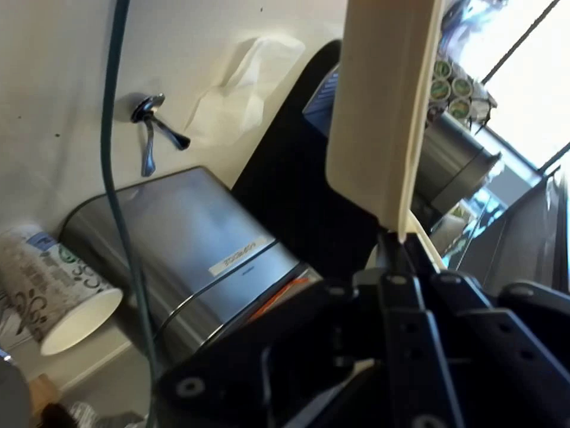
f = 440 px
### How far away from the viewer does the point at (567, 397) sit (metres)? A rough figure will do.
0.07

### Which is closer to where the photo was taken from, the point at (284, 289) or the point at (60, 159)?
point at (60, 159)

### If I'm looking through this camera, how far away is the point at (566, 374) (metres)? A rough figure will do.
0.08

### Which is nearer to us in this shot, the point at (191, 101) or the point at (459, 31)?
point at (191, 101)

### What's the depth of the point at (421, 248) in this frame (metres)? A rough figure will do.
0.15

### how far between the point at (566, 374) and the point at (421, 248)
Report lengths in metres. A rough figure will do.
0.07

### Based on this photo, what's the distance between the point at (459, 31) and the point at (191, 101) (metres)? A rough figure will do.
0.97

